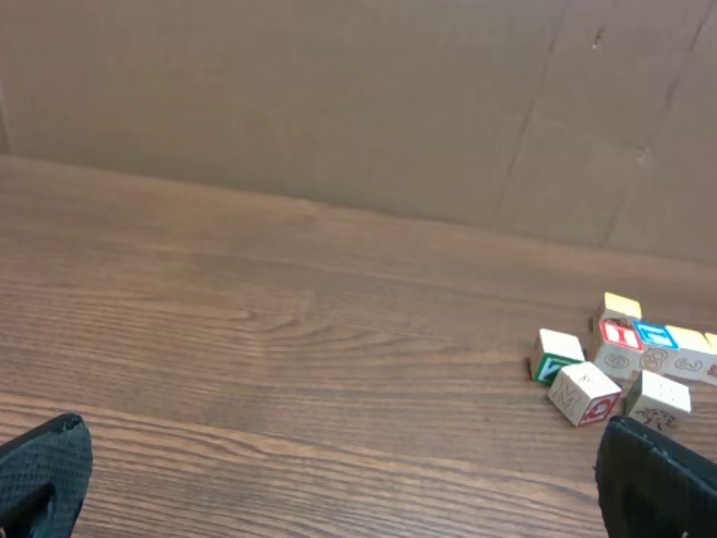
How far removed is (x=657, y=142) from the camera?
22.32 inches

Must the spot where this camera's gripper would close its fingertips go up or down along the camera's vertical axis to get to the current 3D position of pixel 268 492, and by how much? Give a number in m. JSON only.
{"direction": "down", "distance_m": 0.089}

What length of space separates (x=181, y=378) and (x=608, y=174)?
1.730 ft

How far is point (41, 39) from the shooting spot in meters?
0.549

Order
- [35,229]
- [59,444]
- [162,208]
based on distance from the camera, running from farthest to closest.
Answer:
[162,208] → [35,229] → [59,444]

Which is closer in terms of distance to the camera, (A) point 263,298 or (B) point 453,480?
(B) point 453,480

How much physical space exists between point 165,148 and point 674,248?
0.660m

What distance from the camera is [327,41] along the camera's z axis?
533 mm

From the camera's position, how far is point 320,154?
23.47 inches

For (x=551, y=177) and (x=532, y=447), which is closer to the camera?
(x=532, y=447)

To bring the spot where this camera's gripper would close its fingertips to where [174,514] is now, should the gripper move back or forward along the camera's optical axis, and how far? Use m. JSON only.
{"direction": "forward", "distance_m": 0.149}

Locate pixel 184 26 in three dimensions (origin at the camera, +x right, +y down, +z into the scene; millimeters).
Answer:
(-196, -272, 533)

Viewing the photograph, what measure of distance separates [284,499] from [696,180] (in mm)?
593

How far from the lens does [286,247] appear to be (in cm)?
50.8

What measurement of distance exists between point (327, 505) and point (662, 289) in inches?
18.71

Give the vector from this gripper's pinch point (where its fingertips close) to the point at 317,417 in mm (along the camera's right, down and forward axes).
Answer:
(-22, 63, 222)

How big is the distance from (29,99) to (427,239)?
0.524m

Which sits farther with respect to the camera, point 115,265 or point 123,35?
point 123,35

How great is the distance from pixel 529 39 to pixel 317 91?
23.5 centimetres

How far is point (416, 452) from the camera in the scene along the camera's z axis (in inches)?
12.01

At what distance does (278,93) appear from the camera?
0.563 metres

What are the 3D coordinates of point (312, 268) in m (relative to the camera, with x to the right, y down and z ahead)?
(-0.046, -0.001, 0.479)

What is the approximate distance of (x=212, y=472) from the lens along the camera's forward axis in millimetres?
268

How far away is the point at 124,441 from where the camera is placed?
0.905 feet

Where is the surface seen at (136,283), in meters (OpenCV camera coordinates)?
(-0.192, 0.012, 0.411)

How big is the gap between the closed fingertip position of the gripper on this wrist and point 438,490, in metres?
0.218

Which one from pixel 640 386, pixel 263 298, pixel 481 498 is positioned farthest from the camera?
pixel 263 298
